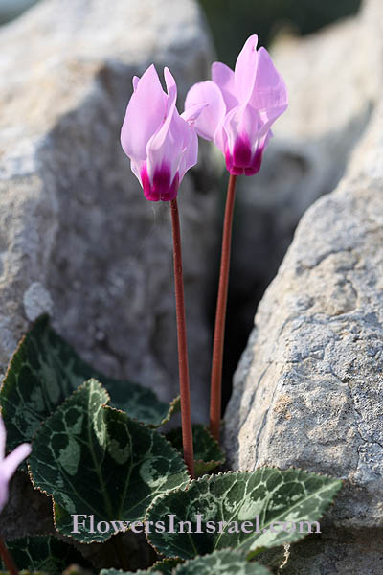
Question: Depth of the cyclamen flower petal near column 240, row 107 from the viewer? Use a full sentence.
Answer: The distance between the camera and the cyclamen flower petal near column 240, row 107 comes out to 30.5 cm.

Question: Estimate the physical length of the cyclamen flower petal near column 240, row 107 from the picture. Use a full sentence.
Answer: Taking its longest dimension, the cyclamen flower petal near column 240, row 107 measures about 4.2 cm.

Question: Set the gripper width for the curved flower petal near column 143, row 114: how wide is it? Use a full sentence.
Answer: The real width of the curved flower petal near column 143, row 114 is roughly 1.0 cm.

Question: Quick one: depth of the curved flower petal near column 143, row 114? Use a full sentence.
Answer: In this image, the depth of the curved flower petal near column 143, row 114 is roughly 28.4 cm.

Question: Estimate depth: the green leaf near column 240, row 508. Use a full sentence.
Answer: The distance between the lens and the green leaf near column 240, row 508 is 29.4 cm.

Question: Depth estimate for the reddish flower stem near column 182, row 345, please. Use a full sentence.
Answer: The distance between the camera and the reddish flower stem near column 182, row 345 comes out to 30.8 cm.

